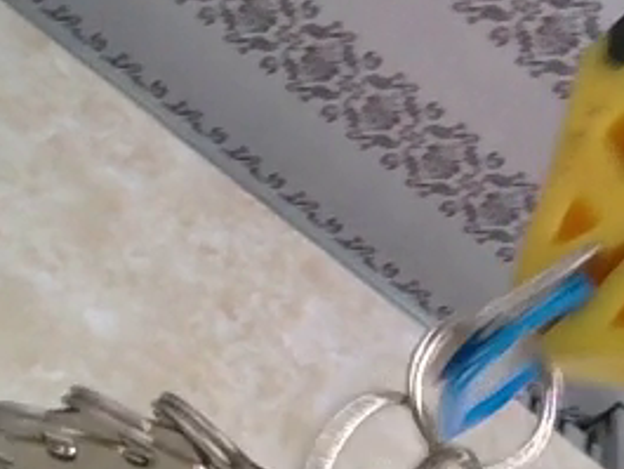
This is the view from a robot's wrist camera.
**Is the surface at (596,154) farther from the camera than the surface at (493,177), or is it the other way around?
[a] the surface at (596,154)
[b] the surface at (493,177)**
[b]

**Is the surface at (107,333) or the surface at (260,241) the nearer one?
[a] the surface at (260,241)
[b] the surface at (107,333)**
[b]

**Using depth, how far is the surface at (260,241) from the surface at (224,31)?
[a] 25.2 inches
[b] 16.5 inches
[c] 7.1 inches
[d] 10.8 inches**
[c]

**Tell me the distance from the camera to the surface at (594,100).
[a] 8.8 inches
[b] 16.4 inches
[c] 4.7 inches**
[c]

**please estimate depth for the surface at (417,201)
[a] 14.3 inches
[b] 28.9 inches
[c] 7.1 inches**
[b]

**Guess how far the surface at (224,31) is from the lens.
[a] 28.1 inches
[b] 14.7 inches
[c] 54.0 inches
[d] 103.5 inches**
[a]

